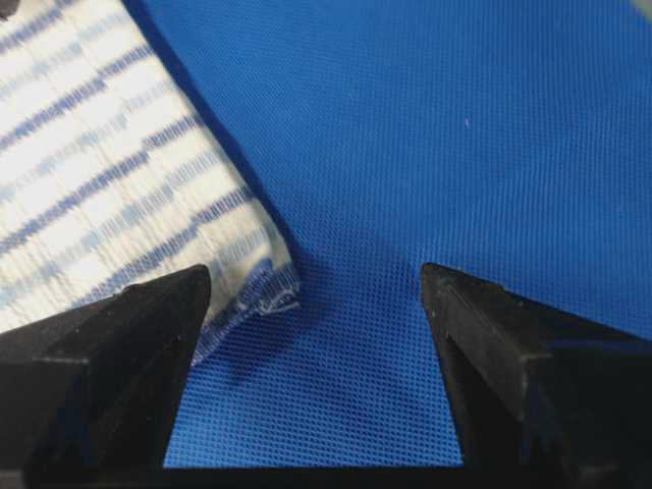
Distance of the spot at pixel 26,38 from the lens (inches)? 7.5 inches.
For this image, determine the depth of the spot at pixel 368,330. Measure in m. 0.169 metres.
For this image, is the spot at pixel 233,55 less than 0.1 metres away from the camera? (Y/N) N.
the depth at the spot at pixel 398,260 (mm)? 174 millimetres.
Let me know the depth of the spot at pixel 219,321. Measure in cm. 16.8 centimetres.
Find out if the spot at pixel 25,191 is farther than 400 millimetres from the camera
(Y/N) N.
